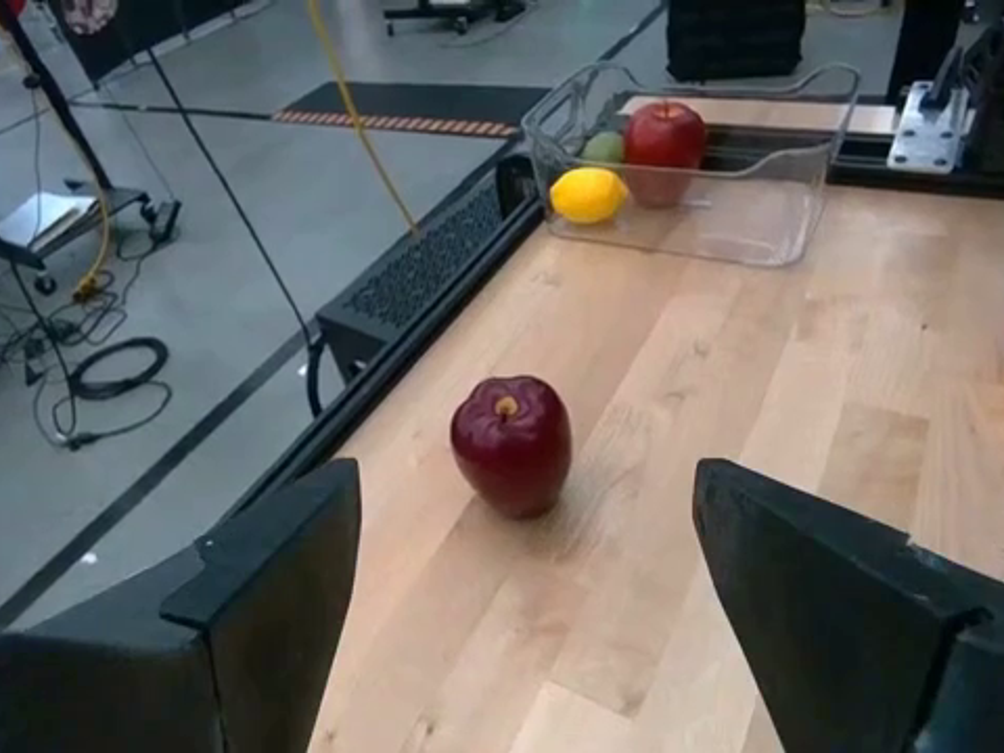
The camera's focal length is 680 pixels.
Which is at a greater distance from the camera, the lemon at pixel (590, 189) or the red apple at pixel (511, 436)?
lemon
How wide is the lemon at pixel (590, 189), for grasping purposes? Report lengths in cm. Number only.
4.7
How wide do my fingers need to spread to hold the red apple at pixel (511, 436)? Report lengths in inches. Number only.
2.6
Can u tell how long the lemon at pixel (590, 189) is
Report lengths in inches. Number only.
2.7
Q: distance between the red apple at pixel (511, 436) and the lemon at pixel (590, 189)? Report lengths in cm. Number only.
31.9
